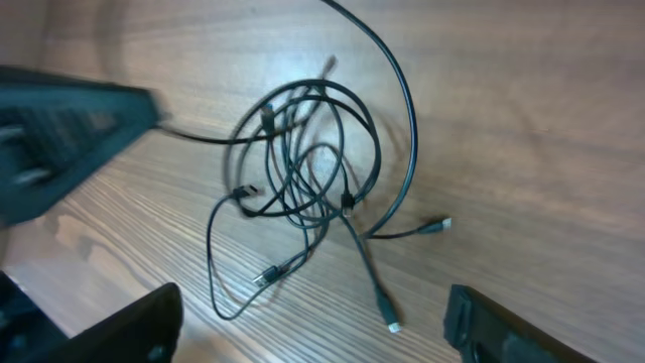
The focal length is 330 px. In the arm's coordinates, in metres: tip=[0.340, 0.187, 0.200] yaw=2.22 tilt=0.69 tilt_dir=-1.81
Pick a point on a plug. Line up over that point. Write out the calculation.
Plug: at (441, 224)
Where the gripper would land: (433, 241)
Gap right in the picture: about 0.007 m
Gap up in the picture: about 0.015 m
Picture right, in the arm's axes = (cos(yaw), sin(yaw)) = (cos(2.22), sin(2.22)) = (-0.605, 0.797)
Picture up, in the arm's axes = (-sin(yaw), cos(yaw)) = (-0.797, -0.605)
Move = gap right * picture right + gap up * picture up = 0.007 * (-0.605, 0.797) + 0.015 * (-0.797, -0.605) = (-0.016, -0.003) m
Goal = tip + move = (0.340, 0.187) + (-0.016, -0.003) = (0.324, 0.184) m
Distance to move = sqrt((-0.016)^2 + (-0.003)^2) = 0.016 m
Lined up before moving (within 0.02 m)? 0.016 < 0.02, so yes
